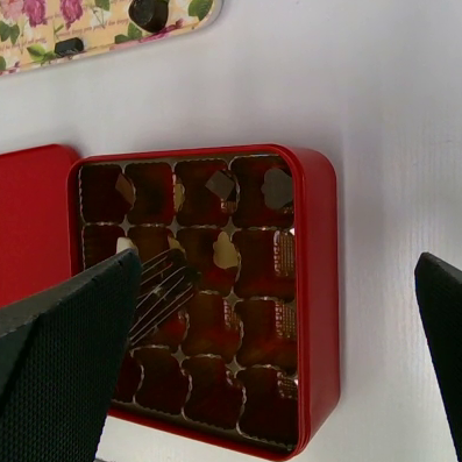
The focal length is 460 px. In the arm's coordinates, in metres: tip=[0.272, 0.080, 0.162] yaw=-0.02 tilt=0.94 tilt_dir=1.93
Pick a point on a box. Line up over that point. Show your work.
Box: at (242, 381)
Spot straight below the gripper: (389, 230)
Gap right in the picture ~ -0.080 m
Gap up in the picture ~ -0.095 m
Picture right, in the arm's axes = (cos(yaw), sin(yaw)) = (cos(-0.02), sin(-0.02)) = (1.000, -0.020)
Picture up, in the arm's axes = (-sin(yaw), cos(yaw)) = (0.020, 1.000)
Move = gap right * picture right + gap up * picture up = -0.080 * (1.000, -0.020) + (-0.095) * (0.020, 1.000) = (-0.082, -0.093) m
Goal = tip + move = (0.272, 0.080) + (-0.082, -0.093) = (0.190, -0.013) m
Length of the move = sqrt((-0.082)**2 + (-0.093)**2) = 0.124 m
Lined up to begin with (within 0.02 m)? 0.124 >= 0.02, so no
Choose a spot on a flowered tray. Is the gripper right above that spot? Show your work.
Flowered tray: at (22, 8)
Spot straight below the gripper: (389, 230)
Gap right in the picture ~ -0.334 m
Gap up in the picture ~ 0.190 m
Picture right, in the arm's axes = (cos(yaw), sin(yaw)) = (cos(-0.02), sin(-0.02)) = (1.000, -0.020)
Picture up, in the arm's axes = (-sin(yaw), cos(yaw)) = (0.020, 1.000)
Move = gap right * picture right + gap up * picture up = -0.334 * (1.000, -0.020) + 0.190 * (0.020, 1.000) = (-0.330, 0.197) m
Goal = tip + move = (0.272, 0.080) + (-0.330, 0.197) = (-0.058, 0.277) m
Length of the move = sqrt((-0.330)**2 + 0.197**2) = 0.384 m
Lined up (within 0.02 m)? 0.384 >= 0.02, so no
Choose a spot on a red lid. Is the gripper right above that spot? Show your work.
Red lid: at (9, 196)
Spot straight below the gripper: (389, 230)
Gap right in the picture ~ -0.371 m
Gap up in the picture ~ 0.019 m
Picture right, in the arm's axes = (cos(yaw), sin(yaw)) = (cos(-0.02), sin(-0.02)) = (1.000, -0.020)
Picture up, in the arm's axes = (-sin(yaw), cos(yaw)) = (0.020, 1.000)
Move = gap right * picture right + gap up * picture up = -0.371 * (1.000, -0.020) + 0.019 * (0.020, 1.000) = (-0.371, 0.026) m
Goal = tip + move = (0.272, 0.080) + (-0.371, 0.026) = (-0.099, 0.106) m
Length of the move = sqrt((-0.371)**2 + 0.026**2) = 0.372 m
Lined up (within 0.02 m)? 0.372 >= 0.02, so no
